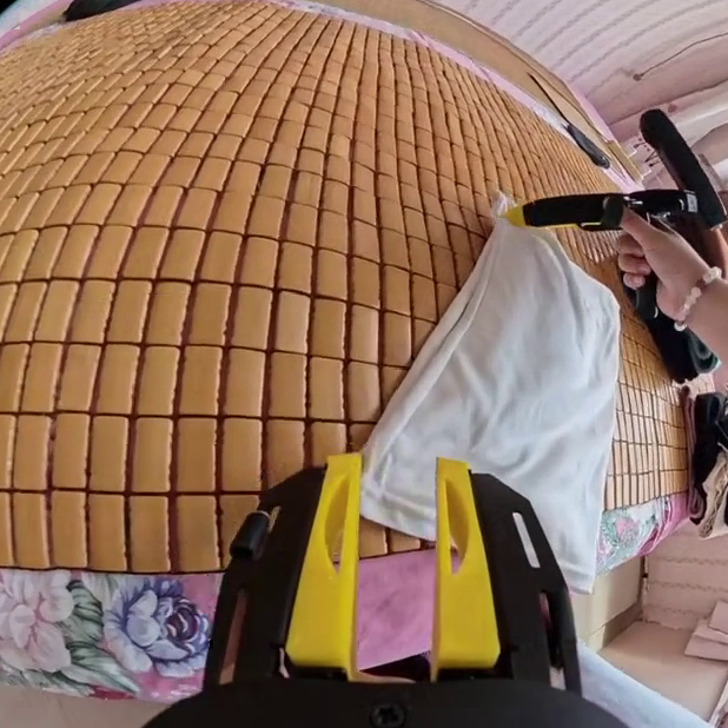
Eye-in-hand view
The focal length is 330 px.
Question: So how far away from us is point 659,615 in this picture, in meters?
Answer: 0.930 m

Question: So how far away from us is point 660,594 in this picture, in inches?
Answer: 38.7 in

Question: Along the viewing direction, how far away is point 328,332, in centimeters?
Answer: 22.2 cm

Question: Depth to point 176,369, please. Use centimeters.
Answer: 17.8 cm

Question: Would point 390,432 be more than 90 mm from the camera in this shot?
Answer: Yes

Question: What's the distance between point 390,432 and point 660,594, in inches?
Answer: 79.3 in

